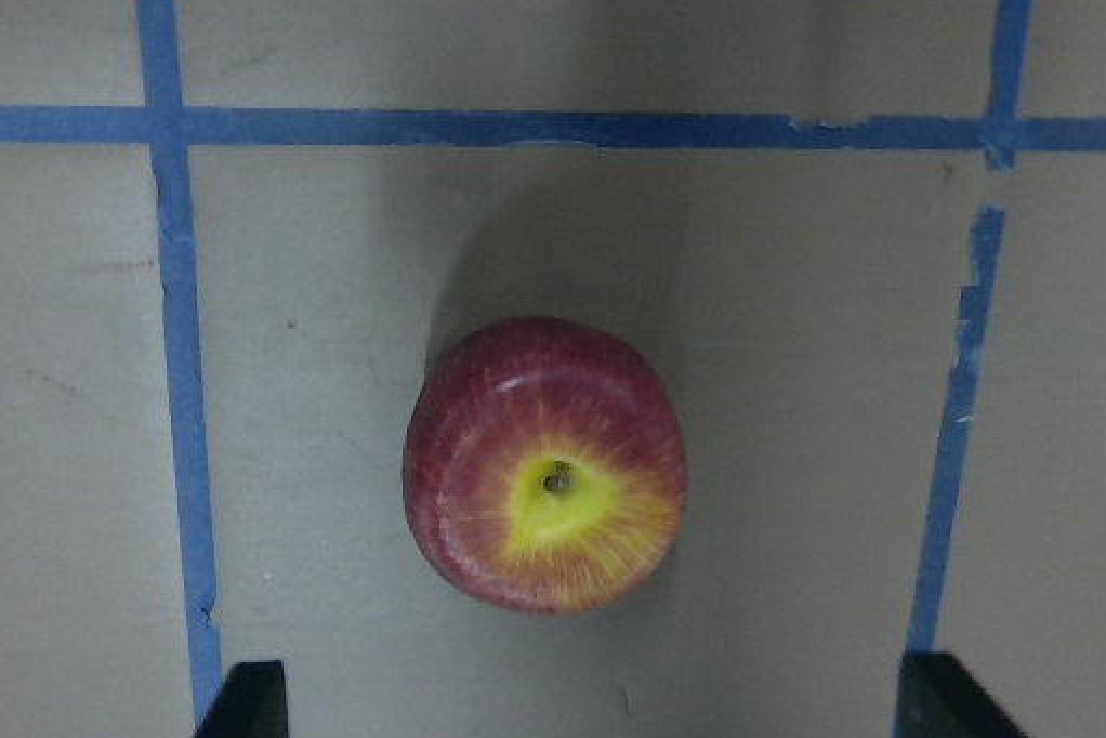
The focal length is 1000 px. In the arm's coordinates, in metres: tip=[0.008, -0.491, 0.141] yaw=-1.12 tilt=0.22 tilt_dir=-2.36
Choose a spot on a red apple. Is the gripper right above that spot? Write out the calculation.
Red apple: at (542, 472)
Spot straight below the gripper: (530, 440)
Error right in the picture ≈ 0.002 m
Error up in the picture ≈ -0.009 m
Picture right, in the arm's axes = (cos(yaw), sin(yaw)) = (cos(-1.12), sin(-1.12)) = (0.436, -0.900)
Picture up, in the arm's axes = (-sin(yaw), cos(yaw)) = (0.900, 0.436)
Move = error right · picture right + error up · picture up = 0.002 · (0.436, -0.900) + (-0.009) · (0.900, 0.436) = (-0.007, -0.006) m
Goal = tip + move = (0.008, -0.491) + (-0.007, -0.006) = (0.001, -0.497) m
Distance to move = √((-0.007)² + (-0.006)²) = 0.009 m
Lined up (within 0.02 m)? 0.009 < 0.02, so yes
